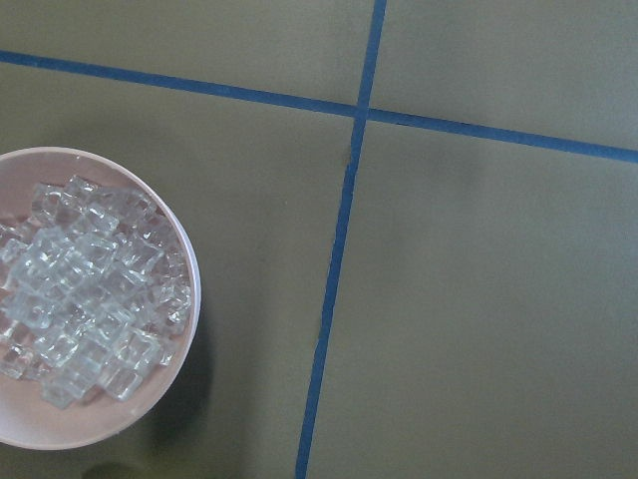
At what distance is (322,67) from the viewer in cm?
40.0

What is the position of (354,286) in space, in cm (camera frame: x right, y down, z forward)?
(3.0, 4.2, 39.8)

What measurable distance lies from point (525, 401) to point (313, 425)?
18.3 centimetres

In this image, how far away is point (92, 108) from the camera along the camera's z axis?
405mm

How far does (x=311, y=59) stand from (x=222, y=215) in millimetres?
155

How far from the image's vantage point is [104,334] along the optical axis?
1.134 ft

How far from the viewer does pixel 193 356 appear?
403mm

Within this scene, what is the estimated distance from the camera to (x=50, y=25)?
0.406m

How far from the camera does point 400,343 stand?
0.397 m

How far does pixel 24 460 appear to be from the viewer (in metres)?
0.402

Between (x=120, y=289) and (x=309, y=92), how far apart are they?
224mm

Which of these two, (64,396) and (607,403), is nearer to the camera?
(64,396)

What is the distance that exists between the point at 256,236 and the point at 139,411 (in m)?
0.163

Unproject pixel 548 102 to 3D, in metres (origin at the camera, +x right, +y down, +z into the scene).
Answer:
(0.196, -0.116, 0.395)

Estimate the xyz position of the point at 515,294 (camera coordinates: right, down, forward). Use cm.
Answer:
(16.8, 4.9, 39.5)

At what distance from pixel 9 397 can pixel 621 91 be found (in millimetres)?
553

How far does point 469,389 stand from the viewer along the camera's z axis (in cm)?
39.5

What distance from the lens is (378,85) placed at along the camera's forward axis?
0.398 meters

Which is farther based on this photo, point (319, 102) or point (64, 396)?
point (319, 102)

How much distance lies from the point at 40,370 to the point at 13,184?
0.143 meters
